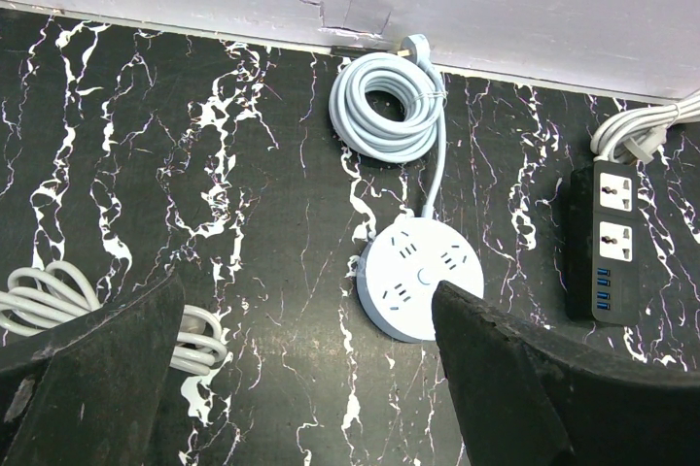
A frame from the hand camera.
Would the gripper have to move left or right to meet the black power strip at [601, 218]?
right
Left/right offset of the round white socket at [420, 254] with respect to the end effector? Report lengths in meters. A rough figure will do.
0.10 meters right
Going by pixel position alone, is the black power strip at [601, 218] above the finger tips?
yes
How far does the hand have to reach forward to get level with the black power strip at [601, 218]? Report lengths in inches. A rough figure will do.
7 inches
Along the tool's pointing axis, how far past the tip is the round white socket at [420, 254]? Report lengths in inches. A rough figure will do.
6 inches
